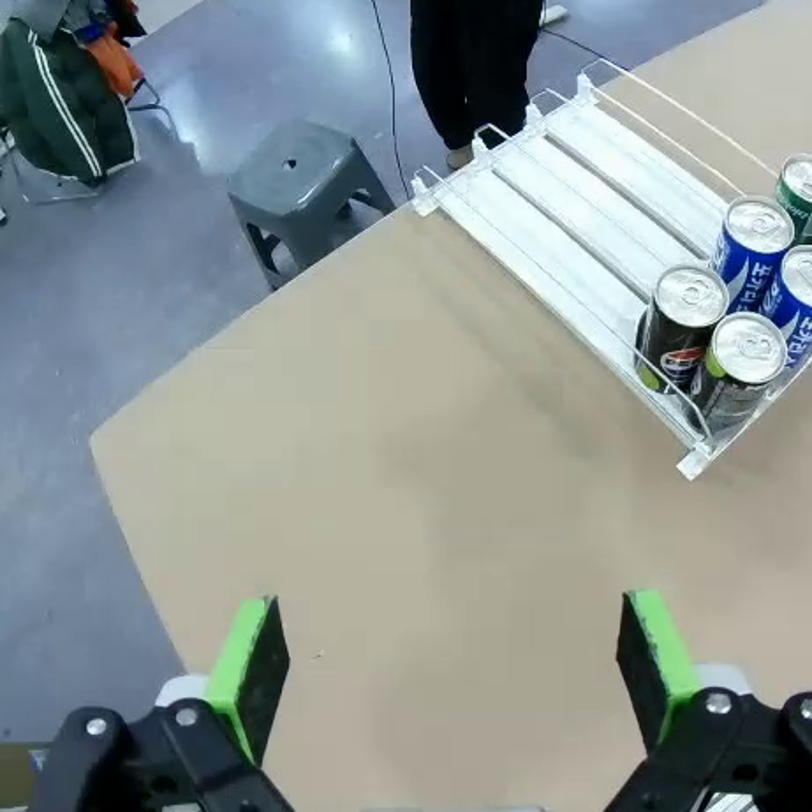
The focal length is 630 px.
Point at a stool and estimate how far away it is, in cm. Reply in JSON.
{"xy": [287, 192], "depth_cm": 129.1}
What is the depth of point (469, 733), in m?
0.44
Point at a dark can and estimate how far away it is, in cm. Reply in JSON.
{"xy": [691, 296], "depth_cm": 40.8}
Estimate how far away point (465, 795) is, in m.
0.42
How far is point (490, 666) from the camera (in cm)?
45.7
